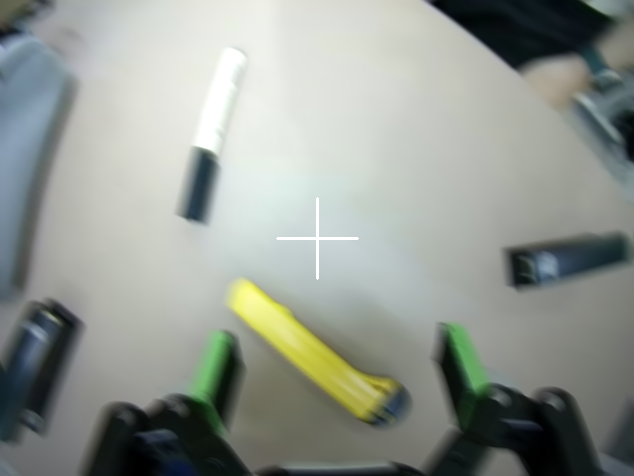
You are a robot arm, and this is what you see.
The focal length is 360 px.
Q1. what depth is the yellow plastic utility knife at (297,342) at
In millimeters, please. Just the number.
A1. 236

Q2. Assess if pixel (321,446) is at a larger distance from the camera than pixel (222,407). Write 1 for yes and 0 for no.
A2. 1

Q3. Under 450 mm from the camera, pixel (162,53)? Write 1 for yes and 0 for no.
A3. 1

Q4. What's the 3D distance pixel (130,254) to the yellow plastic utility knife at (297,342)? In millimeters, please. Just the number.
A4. 135

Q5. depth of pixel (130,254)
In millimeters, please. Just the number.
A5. 238

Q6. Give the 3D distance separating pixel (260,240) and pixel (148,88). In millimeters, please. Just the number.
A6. 154

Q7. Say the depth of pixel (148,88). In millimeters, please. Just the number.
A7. 250

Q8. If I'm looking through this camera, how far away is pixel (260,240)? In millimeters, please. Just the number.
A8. 249

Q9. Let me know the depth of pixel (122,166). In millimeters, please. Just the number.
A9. 242

